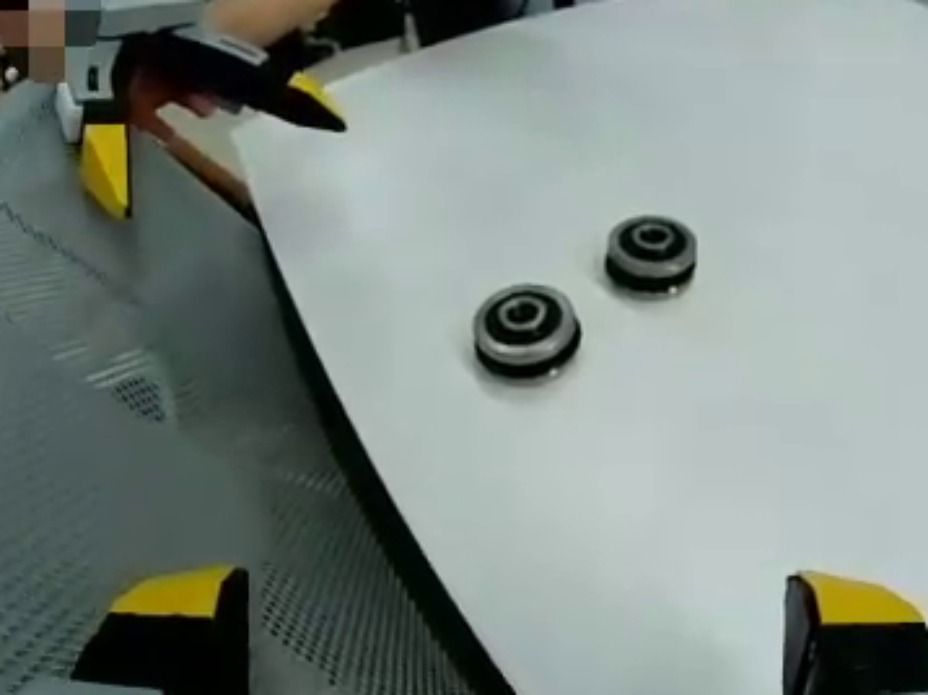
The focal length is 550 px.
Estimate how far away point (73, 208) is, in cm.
18.1
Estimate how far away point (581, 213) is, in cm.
29.6
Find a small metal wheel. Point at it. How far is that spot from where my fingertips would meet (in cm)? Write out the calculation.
Where the fingertips would meet: at (534, 559), depth ~ 12.5 cm
Small metal wheel: at (524, 322), depth ~ 21.9 cm
Ahead = object depth - fingertip depth = 21.9 - 12.5 = 9.4 cm
Right of the fingertips ~ -0.1 cm
Down from the fingertips ~ -5.6 cm
Straight-line distance = sqrt(ahead**2 + right**2 + down**2) = sqrt(9.4**2 + (-0.1)**2 + (-5.6)**2) = 10.9 cm
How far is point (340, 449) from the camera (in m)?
0.22
